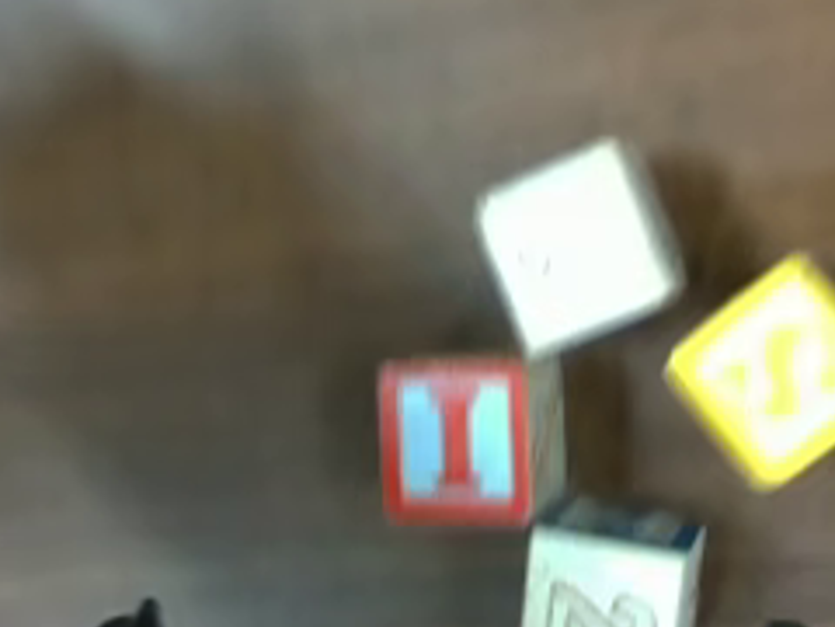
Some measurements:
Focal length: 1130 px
Question: Approaching the red-lettered cube near (471, 405) to sweep it apart from the yellow cube near (788, 377): come at it from the left or right, in camera terms?
Answer: Right

Question: If a sheet were pulled sideways across the picture so it covered the yellow cube near (788, 377) before the red-lettered cube near (471, 405), which side would it come from, right or left?
Answer: Right

